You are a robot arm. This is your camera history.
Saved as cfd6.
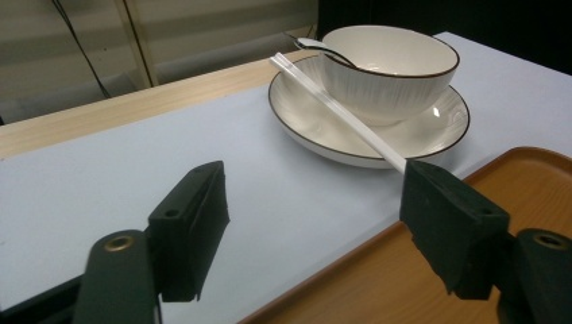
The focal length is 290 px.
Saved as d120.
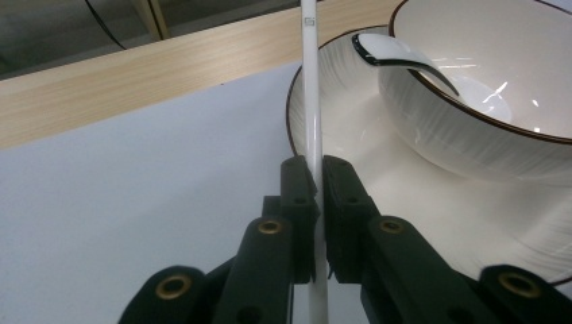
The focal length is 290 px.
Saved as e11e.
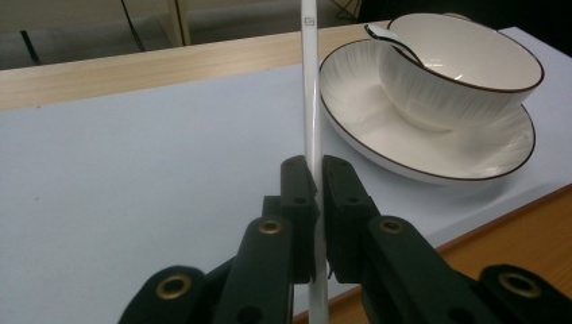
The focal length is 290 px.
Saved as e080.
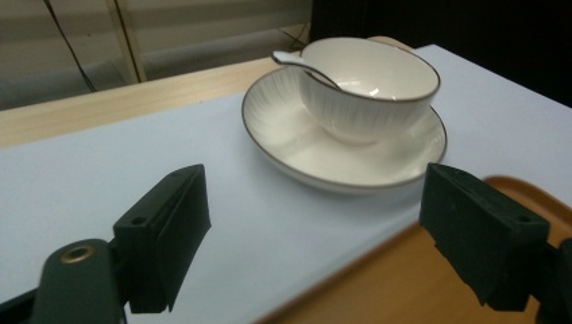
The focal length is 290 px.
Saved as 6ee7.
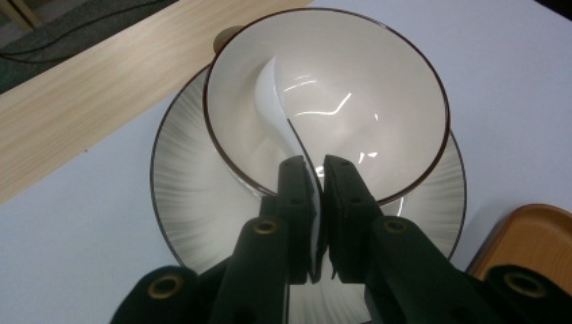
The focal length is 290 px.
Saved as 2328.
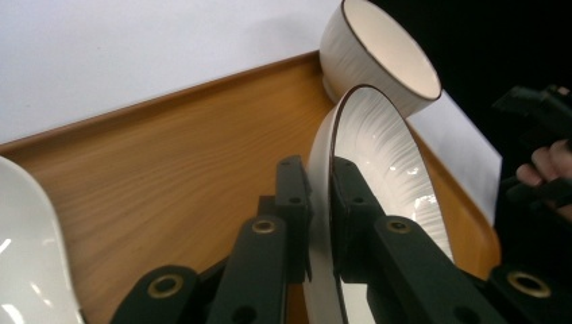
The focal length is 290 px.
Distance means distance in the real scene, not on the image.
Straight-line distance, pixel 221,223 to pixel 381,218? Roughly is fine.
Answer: 10 cm
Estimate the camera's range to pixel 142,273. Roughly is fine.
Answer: 12 cm
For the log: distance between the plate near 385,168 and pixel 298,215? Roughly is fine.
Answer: 14 cm
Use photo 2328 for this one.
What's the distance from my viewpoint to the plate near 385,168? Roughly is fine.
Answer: 20 cm
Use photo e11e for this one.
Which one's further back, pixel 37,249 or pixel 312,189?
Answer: pixel 37,249
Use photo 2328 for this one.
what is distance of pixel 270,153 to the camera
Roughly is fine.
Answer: 19 cm
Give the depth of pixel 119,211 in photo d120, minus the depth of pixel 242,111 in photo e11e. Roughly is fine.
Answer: -10 cm
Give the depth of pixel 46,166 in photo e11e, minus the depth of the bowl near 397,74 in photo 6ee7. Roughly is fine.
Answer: 4 cm
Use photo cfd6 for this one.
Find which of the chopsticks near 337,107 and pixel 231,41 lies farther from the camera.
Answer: pixel 231,41
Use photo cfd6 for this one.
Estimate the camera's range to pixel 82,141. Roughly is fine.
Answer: 26 cm
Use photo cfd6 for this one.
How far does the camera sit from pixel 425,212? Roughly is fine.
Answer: 8 cm
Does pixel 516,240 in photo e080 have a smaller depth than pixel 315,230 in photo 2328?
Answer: yep
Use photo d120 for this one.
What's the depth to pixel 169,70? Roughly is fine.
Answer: 25 cm
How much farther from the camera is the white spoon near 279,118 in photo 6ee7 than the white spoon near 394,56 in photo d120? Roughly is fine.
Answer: 5 cm
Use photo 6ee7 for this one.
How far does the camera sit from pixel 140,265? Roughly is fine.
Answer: 17 cm
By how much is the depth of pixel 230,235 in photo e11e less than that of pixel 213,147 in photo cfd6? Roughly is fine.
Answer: 8 cm
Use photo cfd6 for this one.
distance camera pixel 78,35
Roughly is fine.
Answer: 111 cm
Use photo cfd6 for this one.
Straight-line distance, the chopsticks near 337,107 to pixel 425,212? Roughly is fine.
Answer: 17 cm
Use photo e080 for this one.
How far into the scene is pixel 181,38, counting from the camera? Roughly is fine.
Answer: 135 cm
